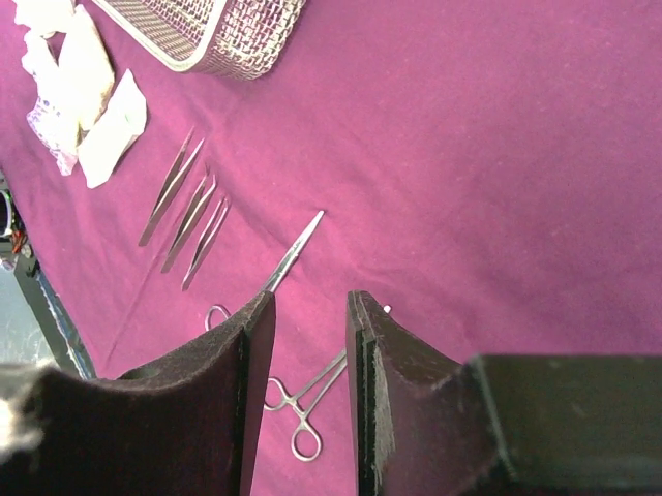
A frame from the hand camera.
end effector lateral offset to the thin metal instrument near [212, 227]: 9cm to the left
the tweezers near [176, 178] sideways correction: 12cm to the left
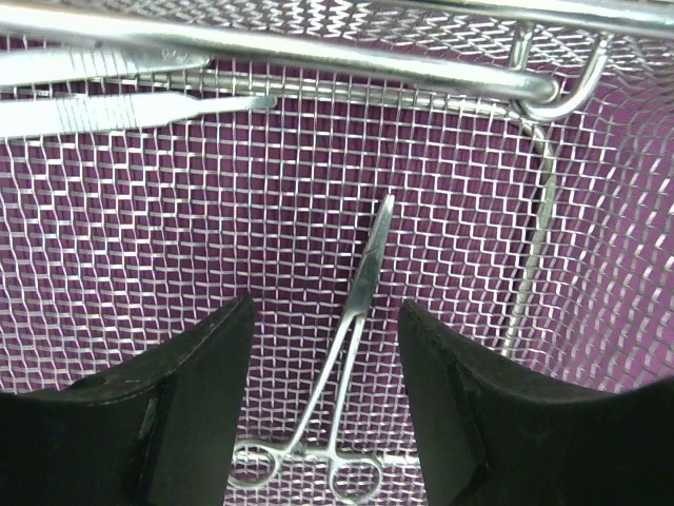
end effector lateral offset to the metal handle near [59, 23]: 4cm to the left
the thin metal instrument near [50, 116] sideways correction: 8cm to the left
